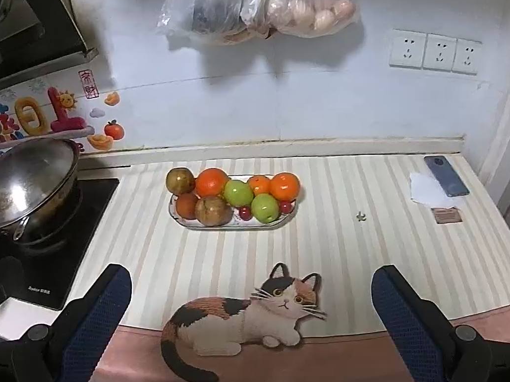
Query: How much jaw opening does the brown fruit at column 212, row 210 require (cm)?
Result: I'd estimate 7.7cm.
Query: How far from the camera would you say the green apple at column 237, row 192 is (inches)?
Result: 24.6in from the camera.
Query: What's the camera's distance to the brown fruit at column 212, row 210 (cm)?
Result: It's roughly 60.2cm from the lens.
